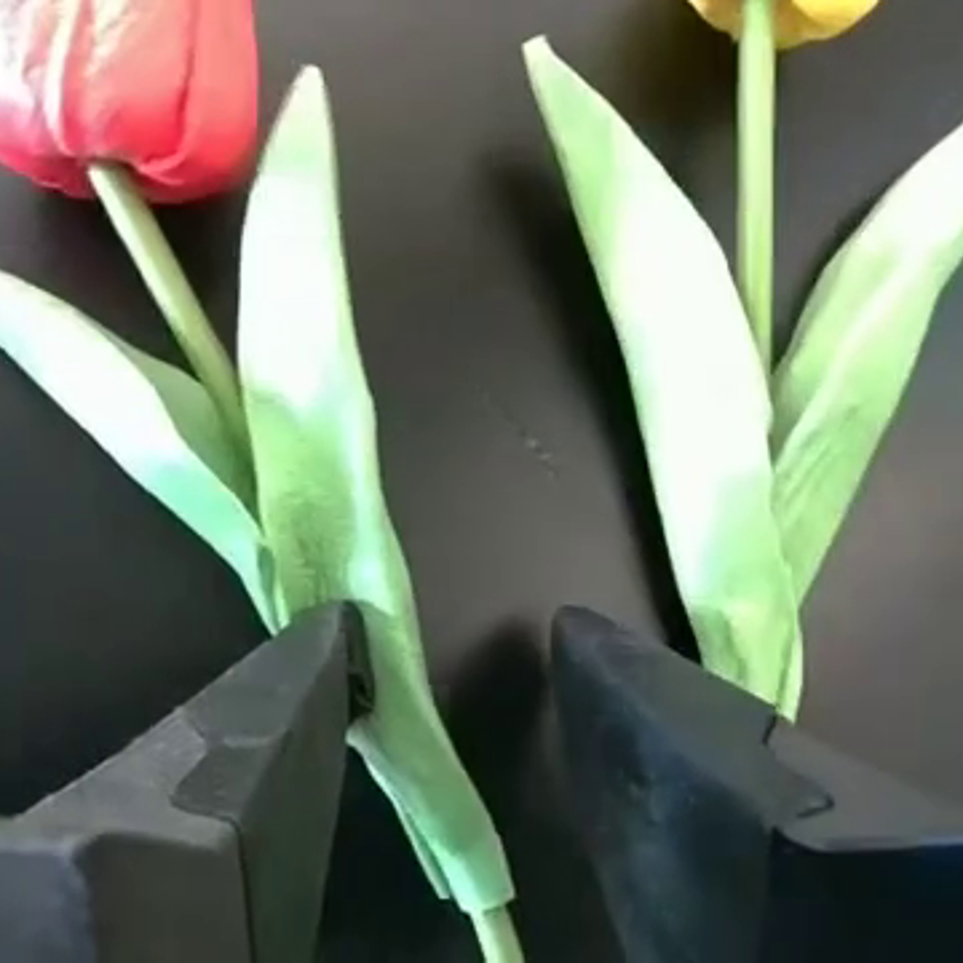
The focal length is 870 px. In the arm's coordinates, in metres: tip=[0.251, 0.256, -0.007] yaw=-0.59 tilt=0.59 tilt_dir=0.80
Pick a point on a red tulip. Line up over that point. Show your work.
Red tulip: pixel (100, 78)
Spot straight below the gripper: (451, 639)
Offset right in the image ≈ -0.041 m
Offset up in the image ≈ 0.053 m
Image right, in the arm's axes = (cos(yaw), sin(yaw)) = (cos(-0.59), sin(-0.59)) = (0.831, -0.556)
Image up, in the arm's axes = (-sin(yaw), cos(yaw)) = (0.556, 0.831)
Move = offset right × image right + offset up × image up = -0.041 × (0.831, -0.556) + 0.053 × (0.556, 0.831) = (-0.005, 0.067) m
Goal = tip + move = (0.251, 0.256) + (-0.005, 0.067) = (0.246, 0.323) m
Distance to move = √((-0.005)² + 0.067²) = 0.067 m
Lined up before moving (within 0.02 m)? 0.067 ≥ 0.02, so no
